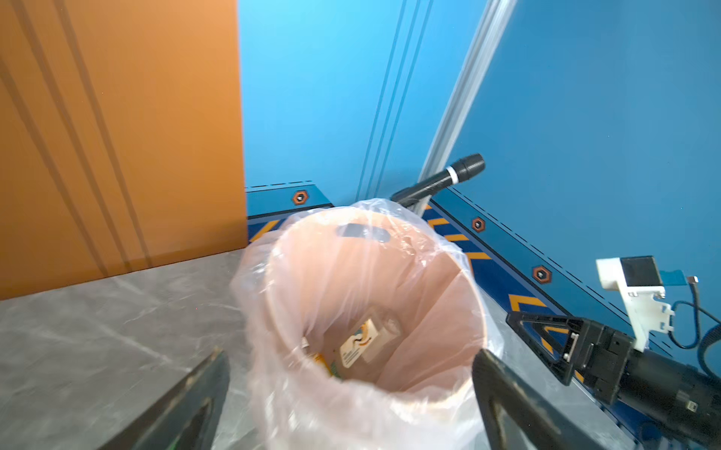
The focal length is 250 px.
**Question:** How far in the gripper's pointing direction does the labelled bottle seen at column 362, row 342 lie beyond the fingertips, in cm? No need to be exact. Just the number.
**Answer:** 19

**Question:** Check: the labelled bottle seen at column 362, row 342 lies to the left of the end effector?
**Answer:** No.

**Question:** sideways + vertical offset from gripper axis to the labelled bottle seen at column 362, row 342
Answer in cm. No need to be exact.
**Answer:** 2 right, 22 down

